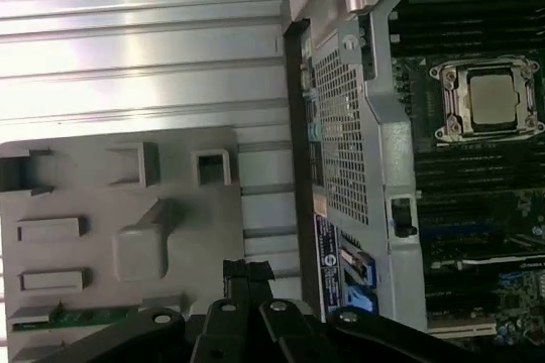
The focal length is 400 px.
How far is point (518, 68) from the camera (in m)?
0.356
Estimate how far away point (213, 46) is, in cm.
37.5
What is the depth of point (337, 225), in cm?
28.9
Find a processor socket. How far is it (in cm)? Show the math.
Position in the image: (488, 93)
Endpoints: (443, 103), (535, 96)
Apparent span = sqrt((535 - 443)**2 + (103 - 96)**2) = 92 px
Actual span ~ 8.4 cm
Distance from the camera = focal length * actual span / apparent span = 400 * 8.4 / 92 = 36.5 cm
